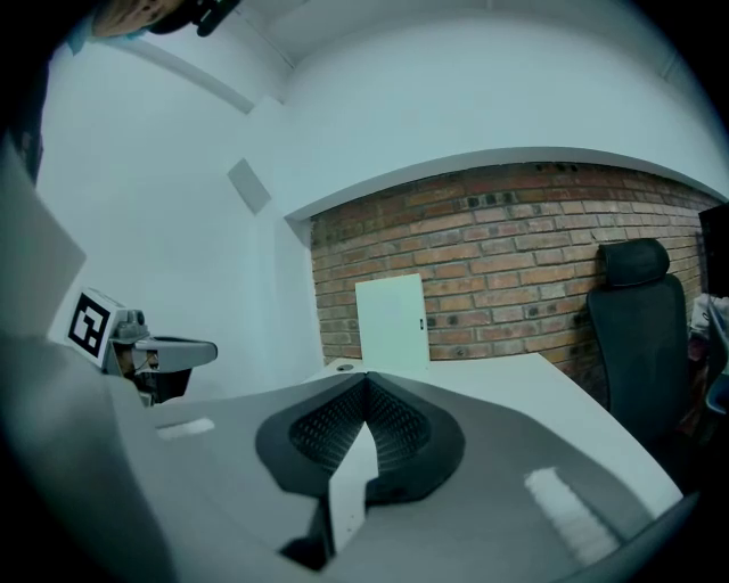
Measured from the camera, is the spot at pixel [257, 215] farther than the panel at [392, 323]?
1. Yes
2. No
1
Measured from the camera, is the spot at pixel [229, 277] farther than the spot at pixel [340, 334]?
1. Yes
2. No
2
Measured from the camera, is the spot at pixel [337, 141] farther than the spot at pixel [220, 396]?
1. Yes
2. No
1
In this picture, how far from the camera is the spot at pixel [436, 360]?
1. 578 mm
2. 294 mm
1
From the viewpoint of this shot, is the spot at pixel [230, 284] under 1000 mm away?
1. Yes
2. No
1
